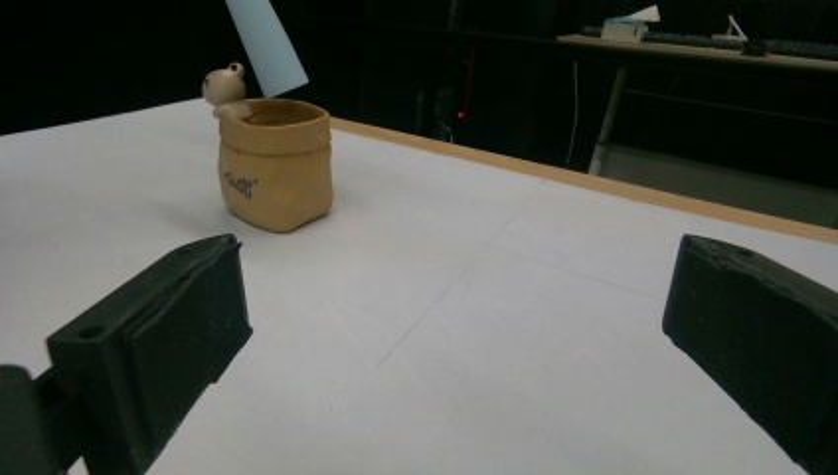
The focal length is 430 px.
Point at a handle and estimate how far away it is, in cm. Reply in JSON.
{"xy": [263, 44], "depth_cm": 26.6}
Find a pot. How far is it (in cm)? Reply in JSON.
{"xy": [275, 163], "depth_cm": 27.7}
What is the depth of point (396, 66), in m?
1.543
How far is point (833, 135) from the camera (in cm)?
124.8
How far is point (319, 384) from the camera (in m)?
0.190
